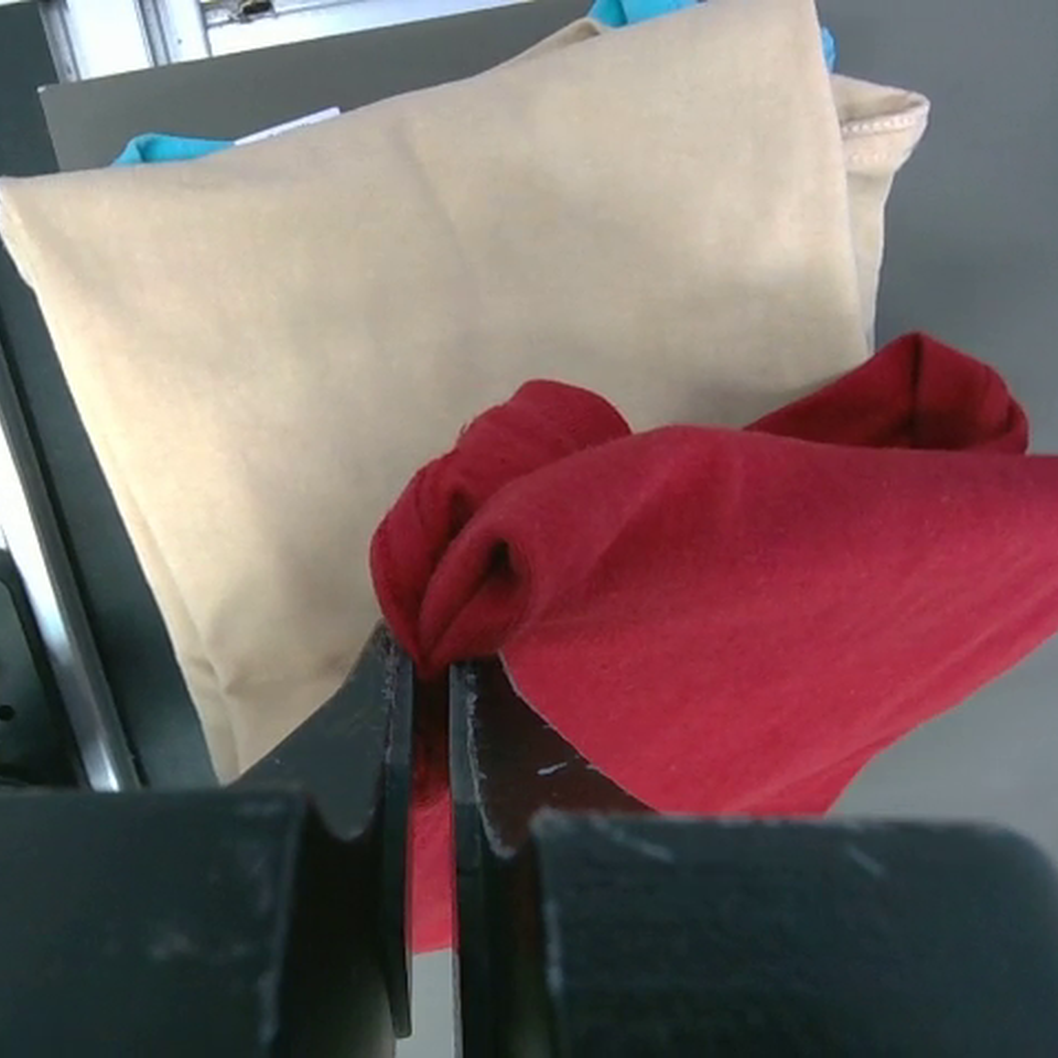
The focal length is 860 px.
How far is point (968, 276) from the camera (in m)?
0.310
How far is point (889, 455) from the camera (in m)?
0.189
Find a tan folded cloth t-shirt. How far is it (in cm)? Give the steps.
Position in the image: (439, 331)
Opposite edges: (109, 482), (907, 158)
Size in pixels = √((907 − 109)² + (482 − 158)²) = 861 px
Actual size ≈ 24.3 cm
Depth = focal length × actual size ÷ size in pixels = 860 × 24.3 ÷ 861 = 24.3 cm
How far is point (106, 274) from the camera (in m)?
0.216
